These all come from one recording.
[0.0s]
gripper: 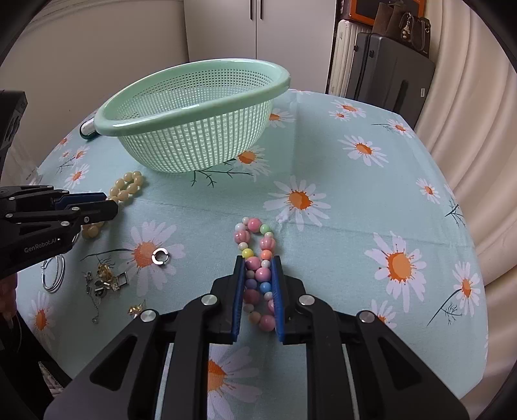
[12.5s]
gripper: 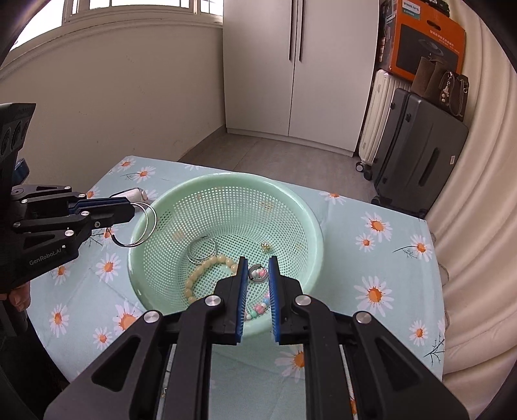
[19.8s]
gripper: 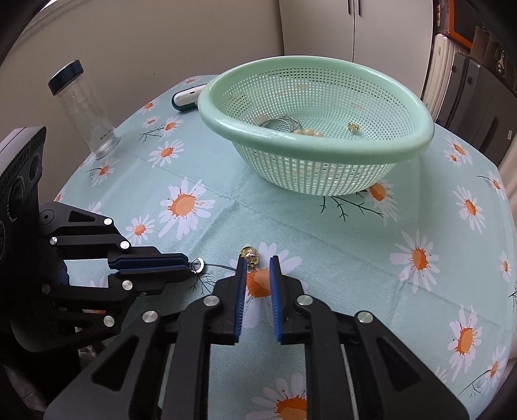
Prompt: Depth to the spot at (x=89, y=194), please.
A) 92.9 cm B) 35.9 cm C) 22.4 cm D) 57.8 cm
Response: C)

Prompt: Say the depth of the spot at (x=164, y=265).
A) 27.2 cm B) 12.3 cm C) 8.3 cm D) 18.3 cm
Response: B)

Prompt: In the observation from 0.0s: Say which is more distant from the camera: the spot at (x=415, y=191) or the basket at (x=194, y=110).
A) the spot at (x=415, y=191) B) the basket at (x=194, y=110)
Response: A)

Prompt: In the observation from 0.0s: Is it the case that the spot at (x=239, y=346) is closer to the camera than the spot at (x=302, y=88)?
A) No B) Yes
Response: B)

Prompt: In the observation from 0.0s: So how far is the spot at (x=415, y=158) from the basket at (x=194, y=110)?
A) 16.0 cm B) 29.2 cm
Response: B)

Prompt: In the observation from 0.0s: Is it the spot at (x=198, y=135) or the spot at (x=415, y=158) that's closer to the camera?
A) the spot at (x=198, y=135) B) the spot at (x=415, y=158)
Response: A)

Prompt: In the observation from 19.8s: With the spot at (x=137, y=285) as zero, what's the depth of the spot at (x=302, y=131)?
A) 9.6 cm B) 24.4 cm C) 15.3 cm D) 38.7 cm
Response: A)

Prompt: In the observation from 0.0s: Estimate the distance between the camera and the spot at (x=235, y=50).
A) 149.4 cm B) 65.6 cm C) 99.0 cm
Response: C)

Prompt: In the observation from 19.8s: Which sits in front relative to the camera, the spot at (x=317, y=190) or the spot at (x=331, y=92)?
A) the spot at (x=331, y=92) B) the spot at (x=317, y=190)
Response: B)

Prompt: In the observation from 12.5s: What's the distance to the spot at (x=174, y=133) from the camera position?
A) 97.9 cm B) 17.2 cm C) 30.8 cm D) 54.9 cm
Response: A)

